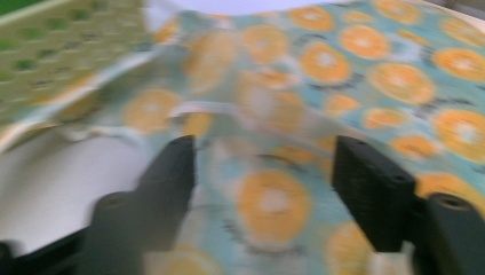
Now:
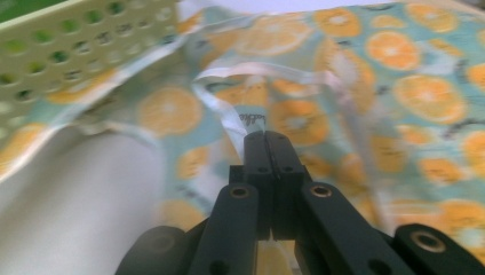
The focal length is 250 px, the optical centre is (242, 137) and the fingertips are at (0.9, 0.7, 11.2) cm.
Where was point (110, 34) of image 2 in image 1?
[78, 43]
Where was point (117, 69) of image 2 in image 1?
[89, 76]
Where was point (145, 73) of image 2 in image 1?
[126, 80]
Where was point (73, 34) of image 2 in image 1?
[37, 43]
